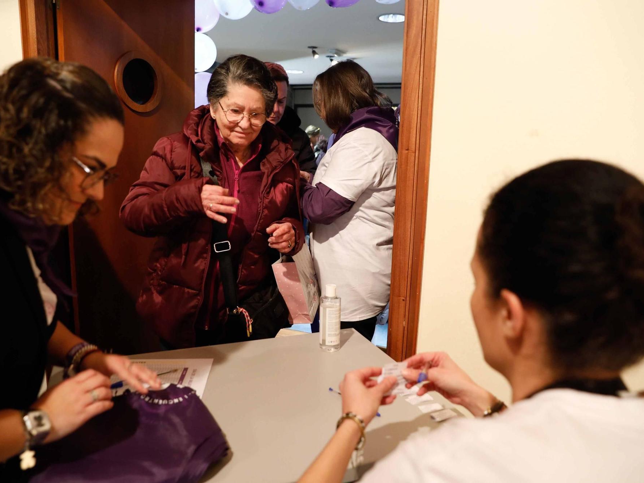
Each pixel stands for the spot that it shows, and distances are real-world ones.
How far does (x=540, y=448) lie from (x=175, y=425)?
0.63 m

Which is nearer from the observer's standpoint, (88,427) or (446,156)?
(88,427)

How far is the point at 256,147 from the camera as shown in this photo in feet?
5.68

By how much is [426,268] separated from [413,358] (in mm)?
629

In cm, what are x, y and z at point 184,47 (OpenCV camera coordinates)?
(-75, -106, 258)

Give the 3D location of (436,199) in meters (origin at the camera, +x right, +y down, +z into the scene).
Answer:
(0.39, -0.15, 1.62)

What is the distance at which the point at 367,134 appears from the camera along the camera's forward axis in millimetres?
1801

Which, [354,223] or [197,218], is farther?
[354,223]

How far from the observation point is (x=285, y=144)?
1778 mm

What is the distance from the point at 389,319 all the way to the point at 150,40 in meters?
1.82

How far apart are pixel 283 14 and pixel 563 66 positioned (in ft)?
15.4

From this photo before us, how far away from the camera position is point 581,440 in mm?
573

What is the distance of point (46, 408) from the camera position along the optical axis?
78 centimetres

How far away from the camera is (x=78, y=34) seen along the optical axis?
6.49ft

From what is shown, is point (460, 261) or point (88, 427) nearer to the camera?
point (88, 427)

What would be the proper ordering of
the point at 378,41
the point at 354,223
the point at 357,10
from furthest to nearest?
the point at 378,41 → the point at 357,10 → the point at 354,223

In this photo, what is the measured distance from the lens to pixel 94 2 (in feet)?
6.75

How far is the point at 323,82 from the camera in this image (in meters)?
1.98

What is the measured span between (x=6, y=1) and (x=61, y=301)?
141 centimetres

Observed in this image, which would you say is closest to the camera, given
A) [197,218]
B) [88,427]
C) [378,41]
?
[88,427]

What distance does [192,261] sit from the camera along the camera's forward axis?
5.14 feet

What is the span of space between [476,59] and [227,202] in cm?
92

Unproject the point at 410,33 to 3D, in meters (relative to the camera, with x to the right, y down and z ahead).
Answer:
(0.29, -0.69, 1.55)
